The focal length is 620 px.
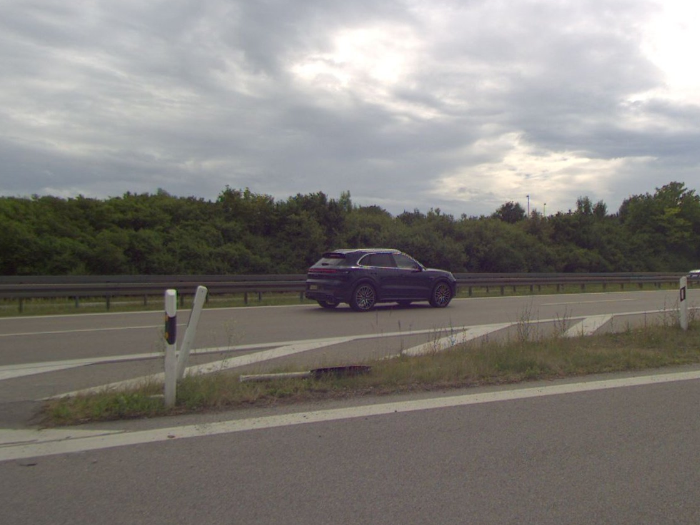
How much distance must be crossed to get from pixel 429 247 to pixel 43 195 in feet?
86.8

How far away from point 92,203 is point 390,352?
3402 cm

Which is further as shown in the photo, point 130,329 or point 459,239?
point 459,239

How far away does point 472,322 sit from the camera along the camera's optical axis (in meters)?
12.8

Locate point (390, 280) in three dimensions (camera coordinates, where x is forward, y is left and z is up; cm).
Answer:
(1753, -117, -51)

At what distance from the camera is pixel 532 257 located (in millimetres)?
56828

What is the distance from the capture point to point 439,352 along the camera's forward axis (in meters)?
8.36

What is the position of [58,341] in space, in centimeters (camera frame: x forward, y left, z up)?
(1011, 450, -118)

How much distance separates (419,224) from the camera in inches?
2041

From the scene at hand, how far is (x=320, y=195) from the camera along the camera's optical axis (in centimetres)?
4705

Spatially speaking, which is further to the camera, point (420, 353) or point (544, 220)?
point (544, 220)

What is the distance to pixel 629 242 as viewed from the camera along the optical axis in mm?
67695

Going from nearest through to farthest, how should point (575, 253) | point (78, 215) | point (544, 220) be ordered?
point (78, 215)
point (575, 253)
point (544, 220)

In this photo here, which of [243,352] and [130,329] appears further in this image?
[130,329]

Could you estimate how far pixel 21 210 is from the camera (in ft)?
118

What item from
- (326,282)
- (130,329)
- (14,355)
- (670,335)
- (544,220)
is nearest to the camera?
(14,355)

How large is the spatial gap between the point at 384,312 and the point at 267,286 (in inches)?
116

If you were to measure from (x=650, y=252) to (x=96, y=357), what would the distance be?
7400 cm

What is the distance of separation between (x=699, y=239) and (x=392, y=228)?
50.2m

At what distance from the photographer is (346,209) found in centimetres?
5350

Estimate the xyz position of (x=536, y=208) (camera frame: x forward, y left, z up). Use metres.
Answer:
(66.54, -20.76, 5.79)

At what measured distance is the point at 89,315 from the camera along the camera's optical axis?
14.3 meters

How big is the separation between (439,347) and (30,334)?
6884mm
